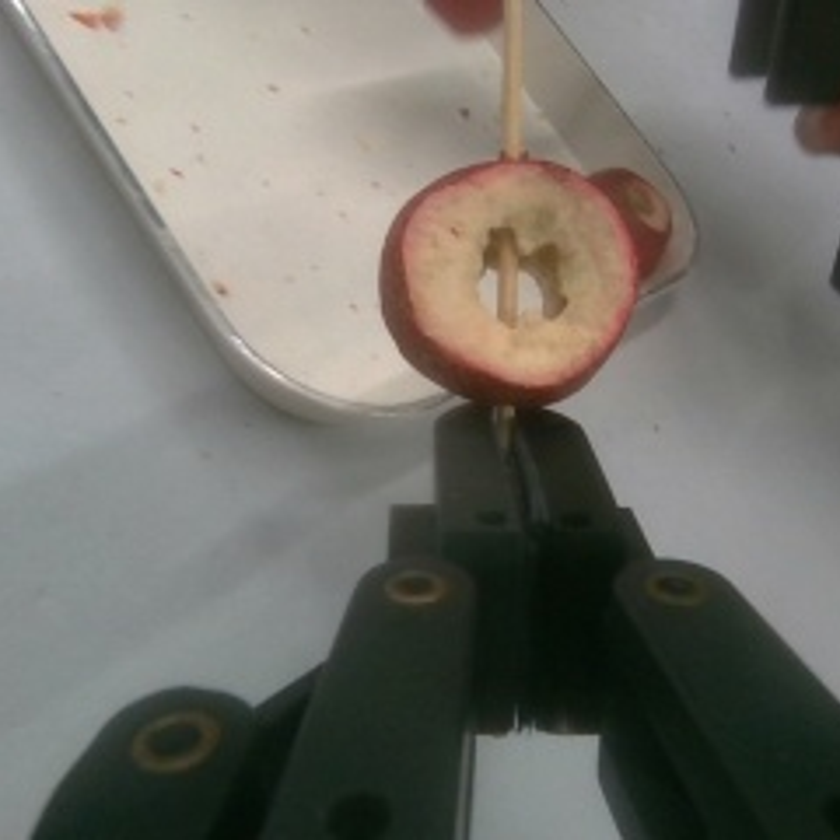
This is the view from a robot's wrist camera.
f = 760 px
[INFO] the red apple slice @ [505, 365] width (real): 1 inch
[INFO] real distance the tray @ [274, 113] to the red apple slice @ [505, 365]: 5 inches
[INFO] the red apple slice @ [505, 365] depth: 3 inches
